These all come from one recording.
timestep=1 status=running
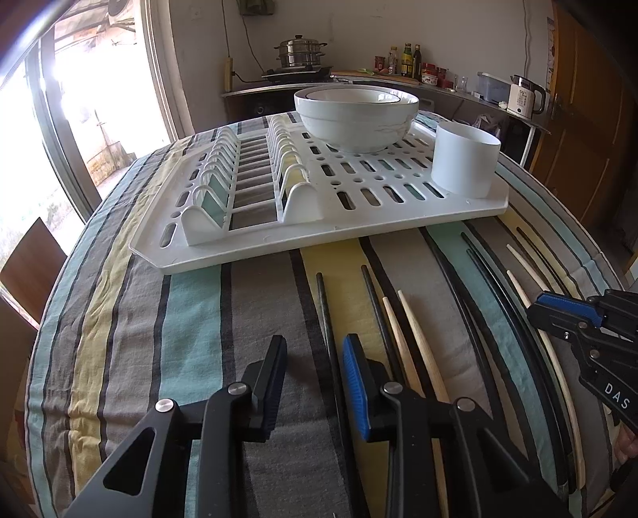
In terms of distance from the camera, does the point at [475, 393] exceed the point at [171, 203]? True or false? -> false
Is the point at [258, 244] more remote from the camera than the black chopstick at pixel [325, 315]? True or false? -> true
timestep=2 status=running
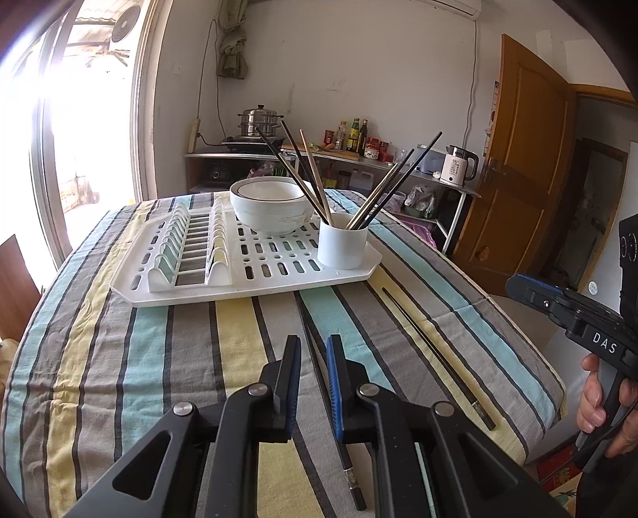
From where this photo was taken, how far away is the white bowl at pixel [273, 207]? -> Roughly 34.2 cm.
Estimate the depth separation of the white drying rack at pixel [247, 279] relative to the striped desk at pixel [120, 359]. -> 12.2 cm more distance.
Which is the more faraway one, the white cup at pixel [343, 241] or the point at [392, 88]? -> the point at [392, 88]
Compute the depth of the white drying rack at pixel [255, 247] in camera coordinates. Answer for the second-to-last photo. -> The camera is 15.8 cm from the white drying rack at pixel [255, 247].
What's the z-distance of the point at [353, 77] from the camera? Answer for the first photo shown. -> Its depth is about 87.4 cm.
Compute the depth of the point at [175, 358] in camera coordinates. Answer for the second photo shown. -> Around 20.0 cm.
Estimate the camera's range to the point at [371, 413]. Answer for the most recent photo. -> Close to 6.9 cm.
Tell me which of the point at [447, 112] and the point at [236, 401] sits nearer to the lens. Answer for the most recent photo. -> The point at [236, 401], by the look of it.
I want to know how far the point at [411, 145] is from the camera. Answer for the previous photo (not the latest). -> 29.2 cm.
